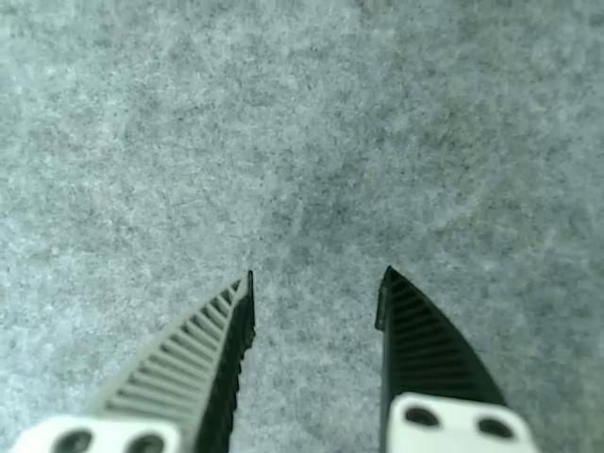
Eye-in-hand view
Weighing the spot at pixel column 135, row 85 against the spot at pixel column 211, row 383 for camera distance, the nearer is the spot at pixel column 211, row 383.
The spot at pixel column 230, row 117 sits one hundred twenty-seven millimetres from the camera.
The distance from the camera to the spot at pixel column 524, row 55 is one hundred twenty-five millimetres.
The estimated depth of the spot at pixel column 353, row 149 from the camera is one hundred twenty-eight millimetres.
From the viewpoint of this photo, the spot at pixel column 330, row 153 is one hundred twenty-eight millimetres away.
